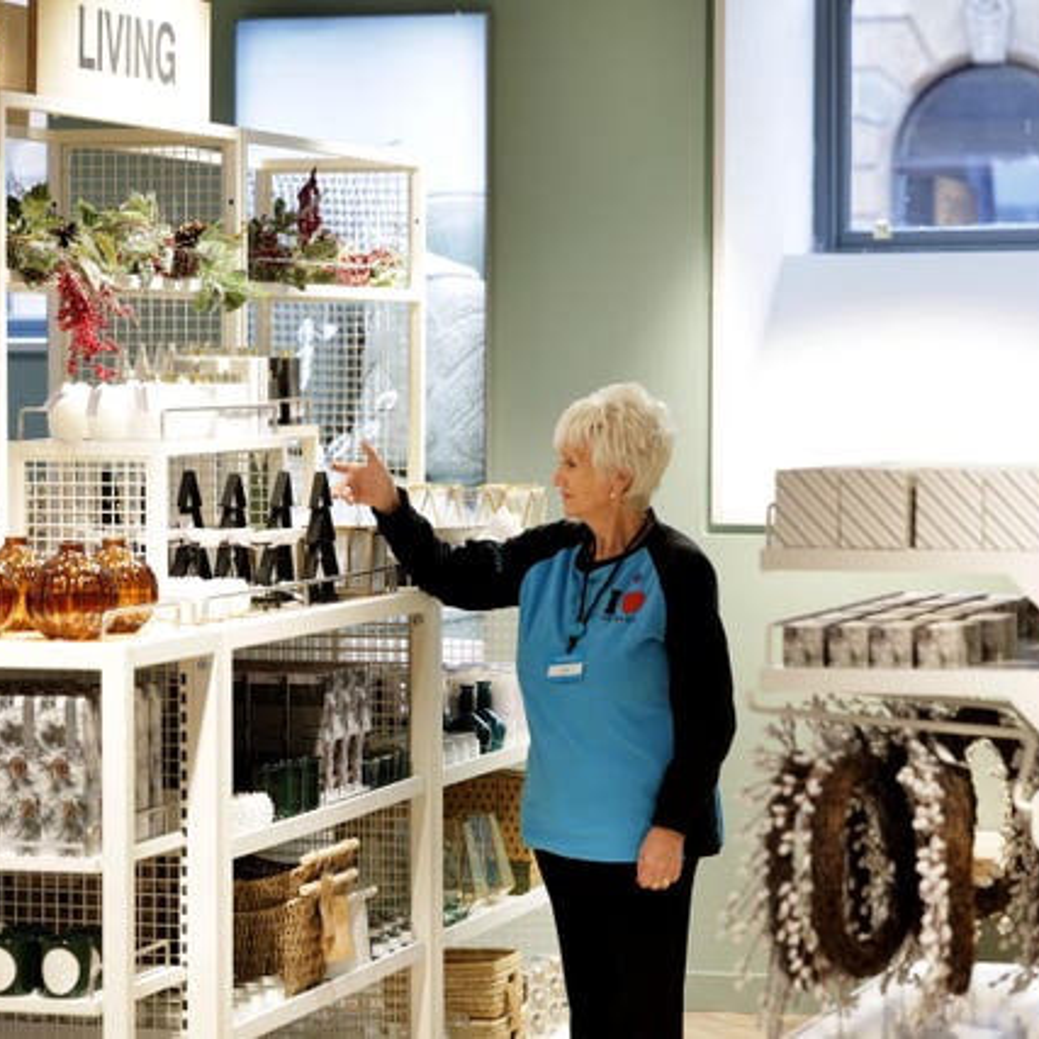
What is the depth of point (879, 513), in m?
4.160
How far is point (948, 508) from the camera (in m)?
4.102
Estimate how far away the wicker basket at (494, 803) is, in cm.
641.8
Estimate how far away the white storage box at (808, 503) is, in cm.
420.3
